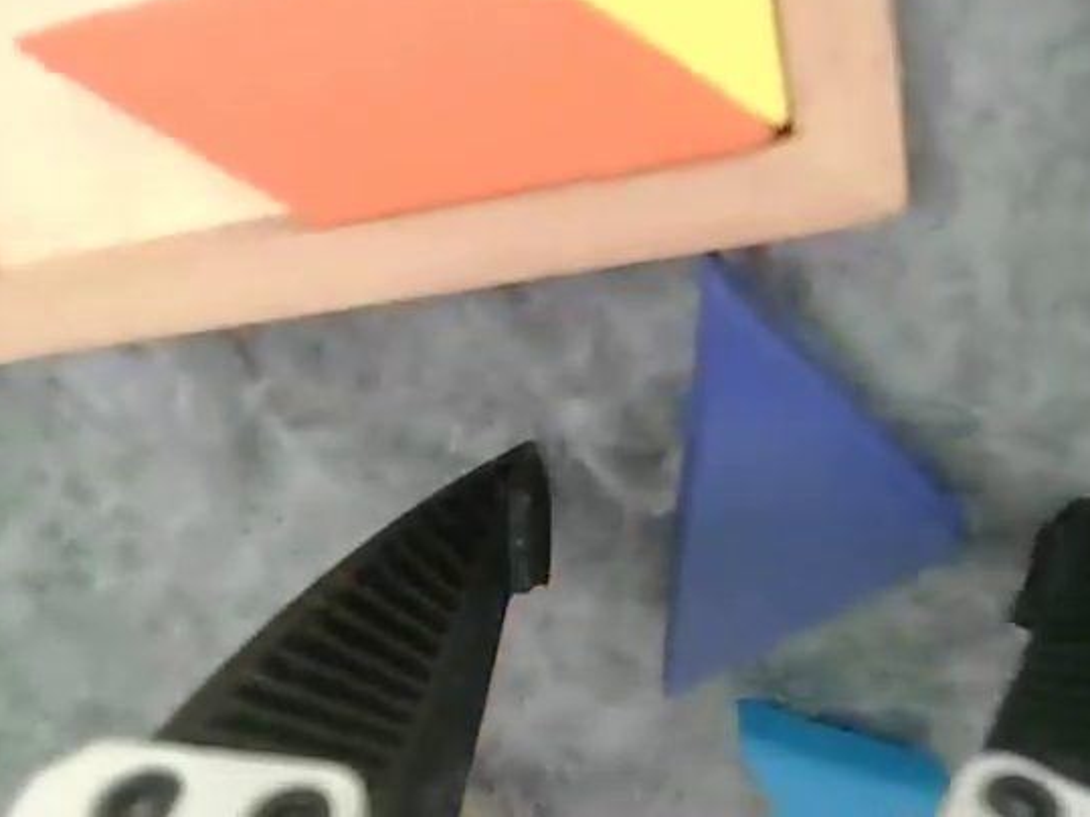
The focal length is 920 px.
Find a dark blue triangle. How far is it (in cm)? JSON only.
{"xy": [797, 494], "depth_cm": 11.6}
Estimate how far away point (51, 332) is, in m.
0.113
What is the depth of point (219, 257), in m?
0.106
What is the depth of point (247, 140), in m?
0.098
